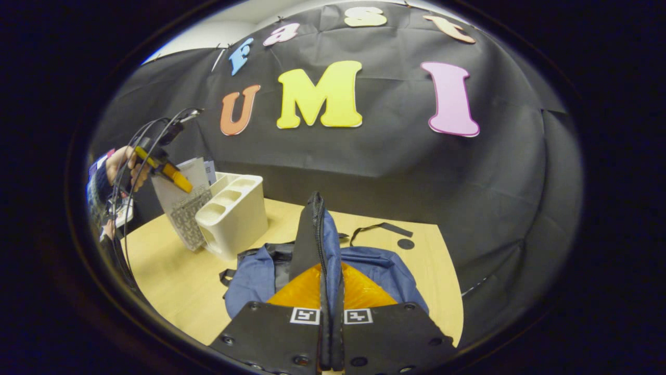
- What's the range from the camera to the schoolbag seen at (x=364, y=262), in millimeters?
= 349
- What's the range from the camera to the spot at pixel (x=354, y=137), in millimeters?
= 499
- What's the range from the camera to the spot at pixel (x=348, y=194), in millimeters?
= 594
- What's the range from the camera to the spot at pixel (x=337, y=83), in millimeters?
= 448
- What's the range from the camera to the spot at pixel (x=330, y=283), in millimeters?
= 109
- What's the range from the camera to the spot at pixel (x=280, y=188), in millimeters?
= 706
